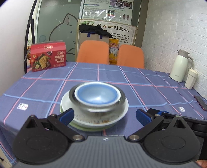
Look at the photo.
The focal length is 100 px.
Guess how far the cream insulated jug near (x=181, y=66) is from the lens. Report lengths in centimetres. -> Approximately 56.8 centimetres
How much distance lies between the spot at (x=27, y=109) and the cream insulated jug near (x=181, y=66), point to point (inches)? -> Approximately 36.3 inches
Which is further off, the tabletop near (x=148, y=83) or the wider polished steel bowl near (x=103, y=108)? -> The tabletop
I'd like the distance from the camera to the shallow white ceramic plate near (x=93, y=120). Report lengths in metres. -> Approximately 0.185 metres
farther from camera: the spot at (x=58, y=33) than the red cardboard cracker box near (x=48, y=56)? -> Yes
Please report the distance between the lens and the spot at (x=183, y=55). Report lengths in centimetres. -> Approximately 53.3 centimetres
